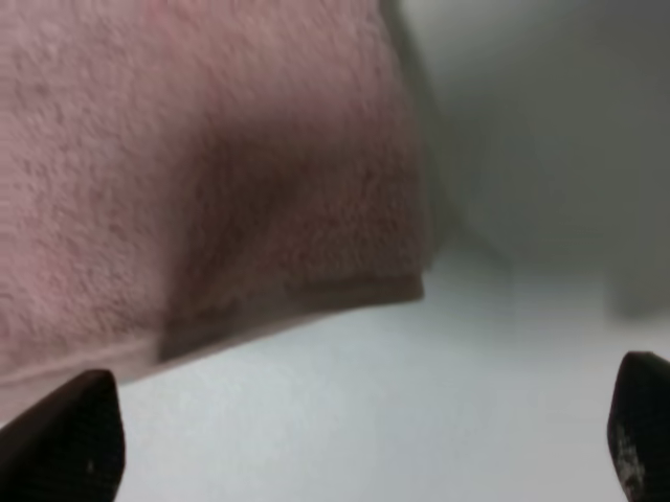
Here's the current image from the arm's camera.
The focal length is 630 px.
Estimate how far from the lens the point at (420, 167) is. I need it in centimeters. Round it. The point at (420, 167) sits 14cm from the camera.
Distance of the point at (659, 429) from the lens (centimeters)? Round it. The point at (659, 429) lies at roughly 10cm from the camera.
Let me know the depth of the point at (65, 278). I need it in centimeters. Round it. The distance between the lens and the point at (65, 278) is 14cm.
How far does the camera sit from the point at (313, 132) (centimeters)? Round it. The z-distance from the camera to the point at (313, 132) is 13cm.
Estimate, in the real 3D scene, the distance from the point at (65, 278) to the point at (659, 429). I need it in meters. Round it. A straight line from the point at (65, 278) to the point at (659, 429) would be 0.12m long.
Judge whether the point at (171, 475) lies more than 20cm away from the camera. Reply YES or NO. NO
